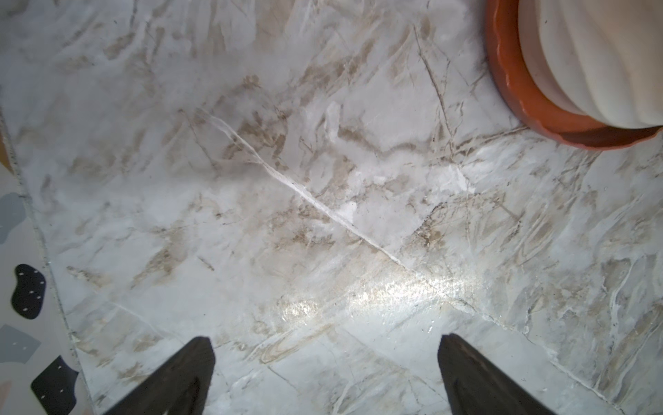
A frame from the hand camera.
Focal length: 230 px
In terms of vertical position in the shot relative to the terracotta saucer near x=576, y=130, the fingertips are further down.
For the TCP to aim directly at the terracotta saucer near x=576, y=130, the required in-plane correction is 21 cm right and 6 cm up.
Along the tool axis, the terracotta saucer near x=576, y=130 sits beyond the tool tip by 15 cm.
